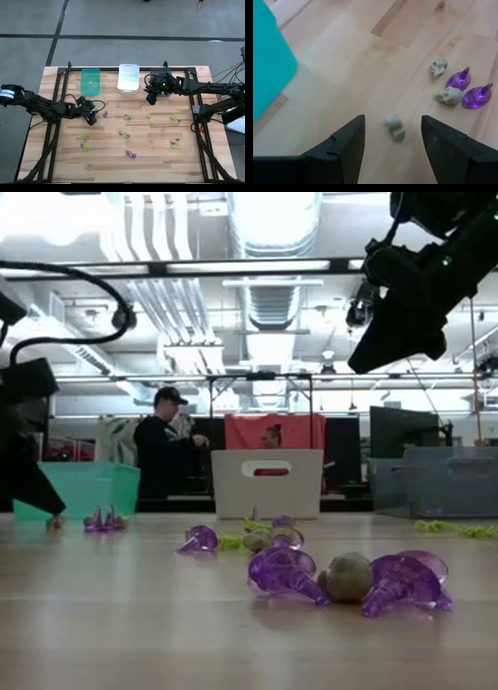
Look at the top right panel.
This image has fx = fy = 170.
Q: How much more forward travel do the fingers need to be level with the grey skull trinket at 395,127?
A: 0.4 in
